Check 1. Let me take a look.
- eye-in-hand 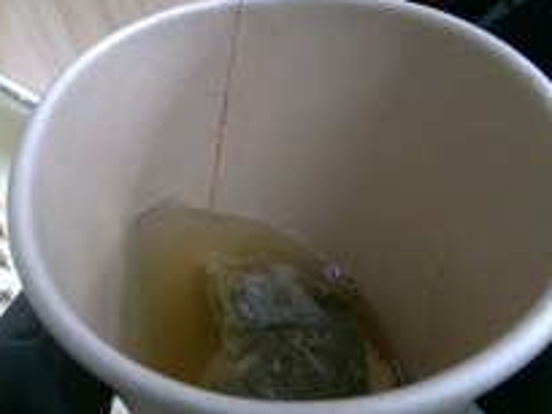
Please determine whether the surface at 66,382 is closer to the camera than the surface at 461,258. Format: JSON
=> {"estimate": true}
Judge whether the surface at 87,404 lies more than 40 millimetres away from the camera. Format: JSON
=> {"estimate": true}
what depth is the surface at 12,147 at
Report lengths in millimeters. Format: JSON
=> {"estimate_mm": 187}
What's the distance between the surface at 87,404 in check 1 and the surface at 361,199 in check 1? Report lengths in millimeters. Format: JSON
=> {"estimate_mm": 60}
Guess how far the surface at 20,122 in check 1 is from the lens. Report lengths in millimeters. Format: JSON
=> {"estimate_mm": 183}
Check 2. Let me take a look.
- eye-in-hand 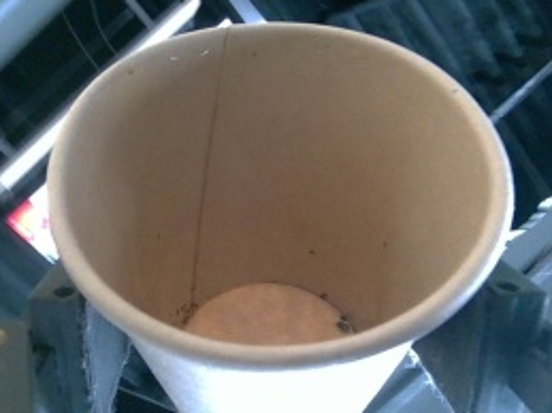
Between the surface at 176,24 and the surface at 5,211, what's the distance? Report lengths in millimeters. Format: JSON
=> {"estimate_mm": 1141}
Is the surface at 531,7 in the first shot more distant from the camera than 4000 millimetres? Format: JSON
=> {"estimate": false}
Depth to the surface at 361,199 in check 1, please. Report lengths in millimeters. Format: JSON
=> {"estimate_mm": 110}
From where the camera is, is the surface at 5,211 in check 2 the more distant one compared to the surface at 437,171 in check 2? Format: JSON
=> {"estimate": true}
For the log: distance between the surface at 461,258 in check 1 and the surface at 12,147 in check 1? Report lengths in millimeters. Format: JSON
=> {"estimate_mm": 151}
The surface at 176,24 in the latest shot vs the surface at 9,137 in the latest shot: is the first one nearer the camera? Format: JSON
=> {"estimate": true}
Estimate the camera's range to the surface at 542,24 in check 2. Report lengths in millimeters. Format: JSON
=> {"estimate_mm": 2416}
